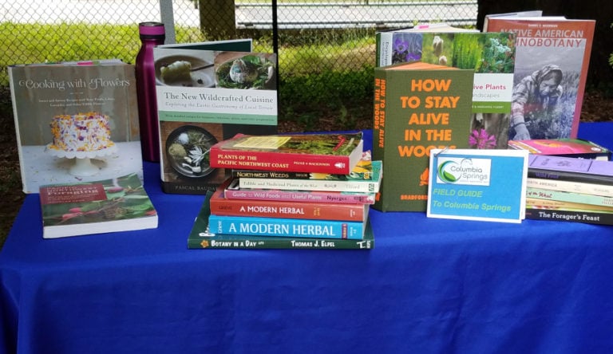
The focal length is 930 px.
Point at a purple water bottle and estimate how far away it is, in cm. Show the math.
Position in the image: (148, 89)
Edge pixels: (148, 22), (148, 159)
Size in pixels = 159 - 22 = 137 px
Real size ≈ 25.5 cm
Depth = focal length * real size / size in pixels = 930 * 25.5 / 137 = 173.1 cm
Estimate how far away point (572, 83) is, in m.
1.761
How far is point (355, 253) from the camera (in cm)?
145.6
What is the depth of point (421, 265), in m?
1.485
